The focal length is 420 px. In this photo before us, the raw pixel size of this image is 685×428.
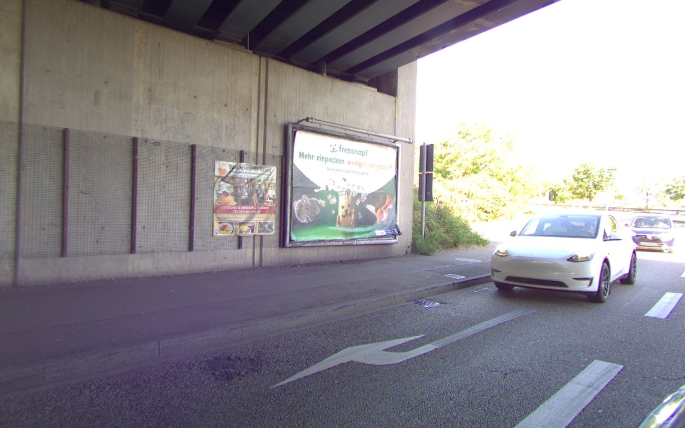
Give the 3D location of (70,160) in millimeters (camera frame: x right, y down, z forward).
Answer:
(-4414, -831, 6596)

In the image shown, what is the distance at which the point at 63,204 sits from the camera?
6553 millimetres

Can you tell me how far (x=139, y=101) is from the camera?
7.31 metres

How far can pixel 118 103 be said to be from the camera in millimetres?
7077

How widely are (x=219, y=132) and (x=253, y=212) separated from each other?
1.75 m

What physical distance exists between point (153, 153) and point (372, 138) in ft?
18.5

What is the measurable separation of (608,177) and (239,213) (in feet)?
173

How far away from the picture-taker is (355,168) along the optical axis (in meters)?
10.8

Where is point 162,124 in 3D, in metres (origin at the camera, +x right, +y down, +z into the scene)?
(-3.33, -1.60, 7.57)

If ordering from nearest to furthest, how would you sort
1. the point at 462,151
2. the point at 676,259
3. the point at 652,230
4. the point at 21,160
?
the point at 21,160 < the point at 676,259 < the point at 652,230 < the point at 462,151

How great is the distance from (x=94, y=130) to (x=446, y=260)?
8599 mm

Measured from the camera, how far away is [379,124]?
37.7ft

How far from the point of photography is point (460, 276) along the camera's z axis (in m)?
9.03

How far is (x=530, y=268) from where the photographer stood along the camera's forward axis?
7684mm

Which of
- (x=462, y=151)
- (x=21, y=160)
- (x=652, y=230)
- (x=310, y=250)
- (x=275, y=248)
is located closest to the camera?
(x=21, y=160)

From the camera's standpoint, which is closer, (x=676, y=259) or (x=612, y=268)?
(x=612, y=268)

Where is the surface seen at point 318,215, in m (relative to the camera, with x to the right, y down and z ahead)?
(-0.57, 0.03, 9.91)

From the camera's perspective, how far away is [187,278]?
740cm

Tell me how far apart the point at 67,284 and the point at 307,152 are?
17.7ft

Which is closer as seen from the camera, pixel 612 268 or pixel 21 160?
pixel 21 160

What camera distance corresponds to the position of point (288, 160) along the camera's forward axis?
933 cm

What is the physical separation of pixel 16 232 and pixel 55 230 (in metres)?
0.50

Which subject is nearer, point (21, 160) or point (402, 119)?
point (21, 160)
